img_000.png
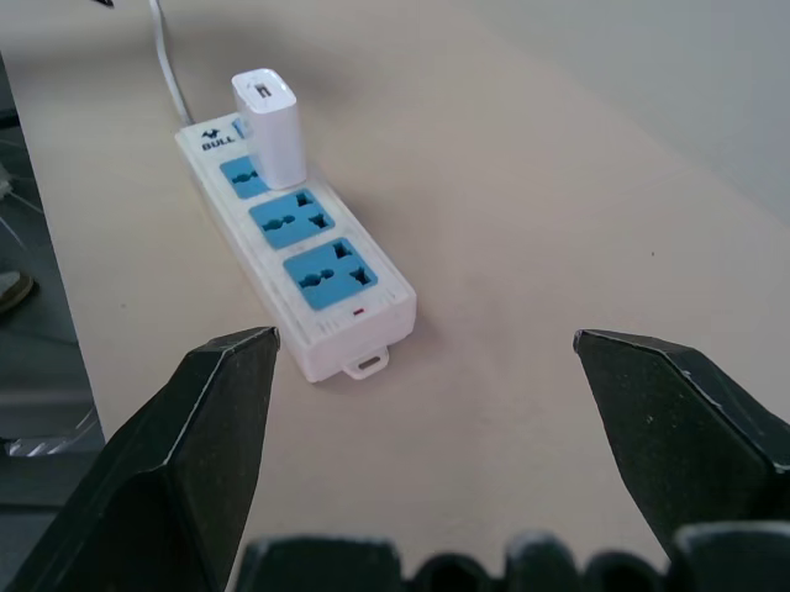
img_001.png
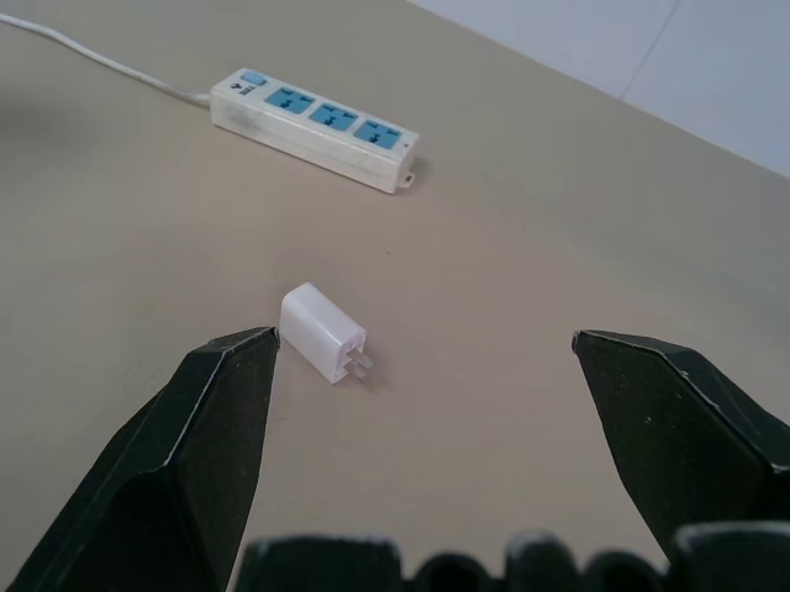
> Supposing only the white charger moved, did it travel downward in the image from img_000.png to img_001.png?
Yes
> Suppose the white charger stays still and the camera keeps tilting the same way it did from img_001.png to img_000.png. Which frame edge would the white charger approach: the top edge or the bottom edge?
The top edge
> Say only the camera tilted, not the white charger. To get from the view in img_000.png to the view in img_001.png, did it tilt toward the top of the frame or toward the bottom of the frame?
Toward the top of the frame
